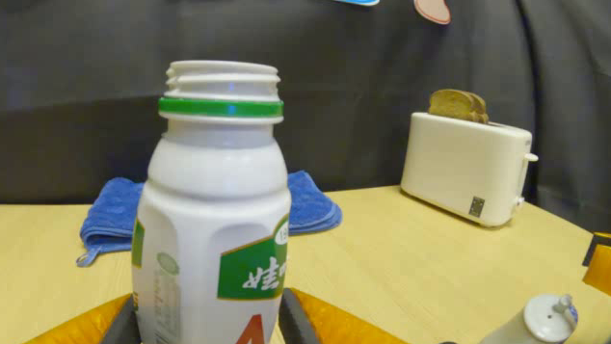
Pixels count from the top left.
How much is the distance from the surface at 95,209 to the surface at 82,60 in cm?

The distance is about 25.3 cm.

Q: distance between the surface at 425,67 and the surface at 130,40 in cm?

That's roughly 55.4 cm.

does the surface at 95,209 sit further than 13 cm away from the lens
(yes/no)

yes

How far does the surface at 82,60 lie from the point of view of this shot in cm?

The camera is 32.9 cm from the surface at 82,60.

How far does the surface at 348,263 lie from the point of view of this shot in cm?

Estimated at 32.8 cm.

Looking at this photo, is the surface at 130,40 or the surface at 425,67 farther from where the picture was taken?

The surface at 425,67, I'd say.

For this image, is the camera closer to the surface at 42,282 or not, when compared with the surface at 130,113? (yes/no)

yes

